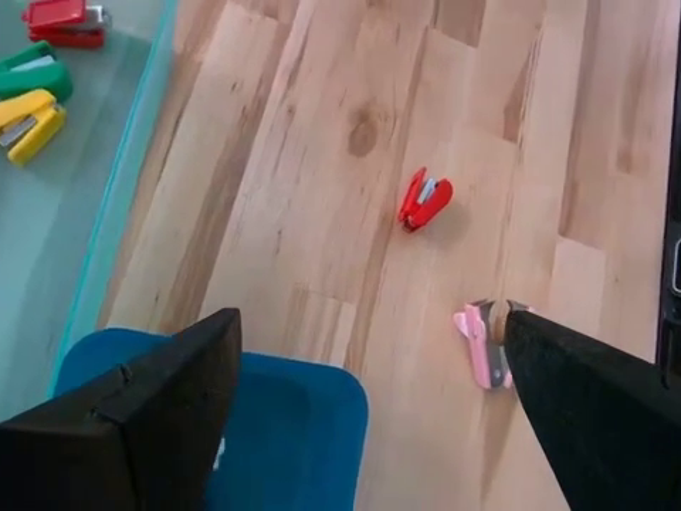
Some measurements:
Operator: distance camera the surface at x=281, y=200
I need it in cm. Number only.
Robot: 28.4
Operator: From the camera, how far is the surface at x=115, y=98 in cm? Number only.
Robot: 26.7
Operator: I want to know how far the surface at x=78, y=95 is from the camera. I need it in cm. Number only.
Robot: 26.2
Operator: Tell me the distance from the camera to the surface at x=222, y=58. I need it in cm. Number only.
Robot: 29.1
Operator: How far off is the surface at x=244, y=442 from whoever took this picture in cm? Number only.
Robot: 25.1
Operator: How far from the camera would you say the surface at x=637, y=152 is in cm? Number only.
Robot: 37.2
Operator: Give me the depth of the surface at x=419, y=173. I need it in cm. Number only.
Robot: 30.3
